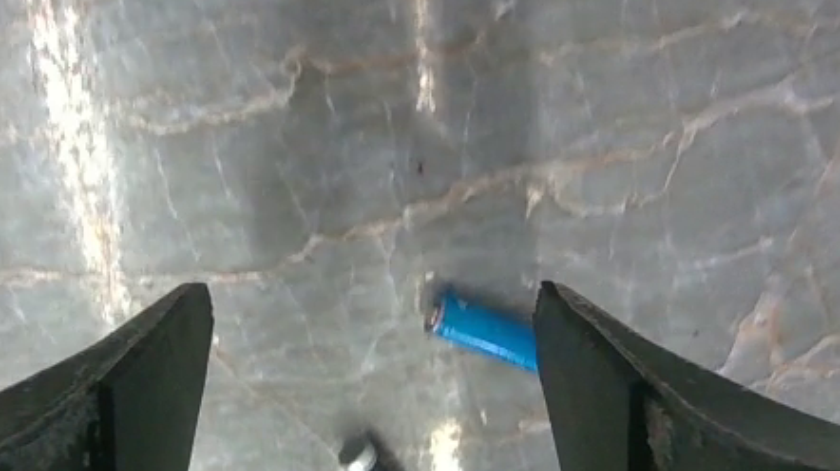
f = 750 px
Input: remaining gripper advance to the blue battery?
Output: Only counting the approach direction, the blue battery is forward of the fingertip plane by 1.1 cm.
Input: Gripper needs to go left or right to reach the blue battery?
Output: Horizontally, the blue battery is offset from the gripper to the right.
